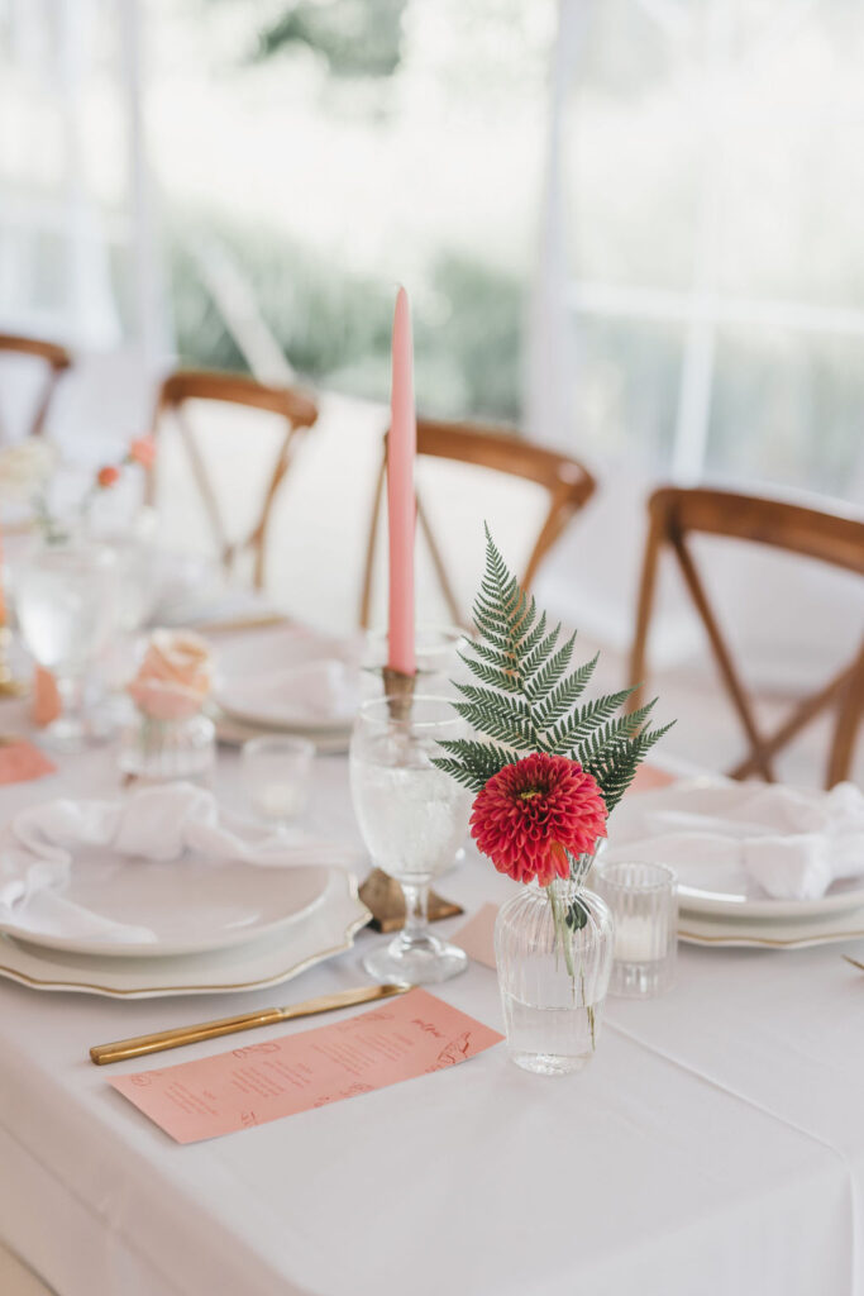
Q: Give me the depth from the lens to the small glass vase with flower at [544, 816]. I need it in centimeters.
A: about 129.8 cm
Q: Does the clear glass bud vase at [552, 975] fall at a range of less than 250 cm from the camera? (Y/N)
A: Y
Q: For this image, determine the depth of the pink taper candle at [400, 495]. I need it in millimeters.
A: about 1441 mm
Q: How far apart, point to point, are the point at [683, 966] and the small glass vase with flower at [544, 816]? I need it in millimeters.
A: about 295 mm
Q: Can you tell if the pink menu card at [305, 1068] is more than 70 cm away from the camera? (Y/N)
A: Y
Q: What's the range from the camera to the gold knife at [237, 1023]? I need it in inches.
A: about 57.1 in
